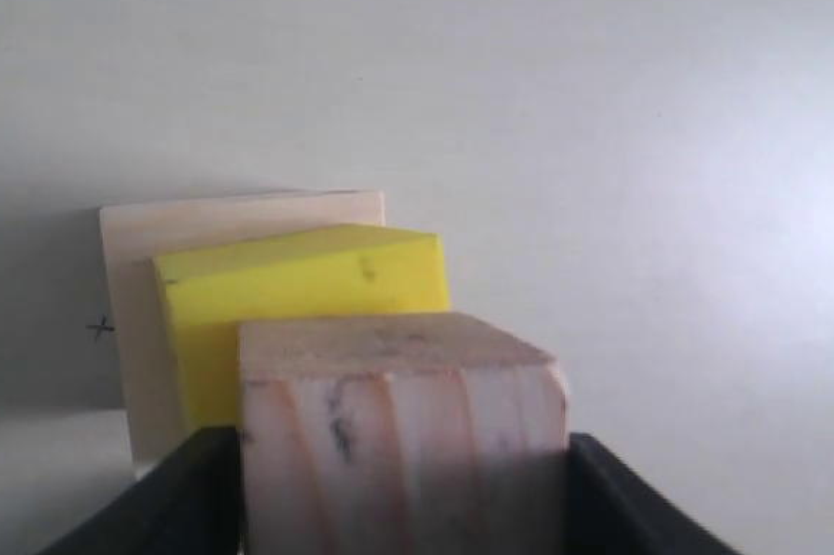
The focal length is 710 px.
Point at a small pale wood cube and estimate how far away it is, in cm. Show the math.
Position in the image: (405, 437)
Endpoints: (244, 492), (562, 492)
Span in pixels = 562 - 244 = 318 px
Actual span: about 4.7 cm
Distance = focal length * actual span / span in pixels = 710 * 4.7 / 318 = 10.5 cm
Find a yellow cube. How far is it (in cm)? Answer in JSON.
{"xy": [337, 270], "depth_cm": 14.9}
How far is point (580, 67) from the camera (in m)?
0.327
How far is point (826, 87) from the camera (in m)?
0.385
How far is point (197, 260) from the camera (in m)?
0.167
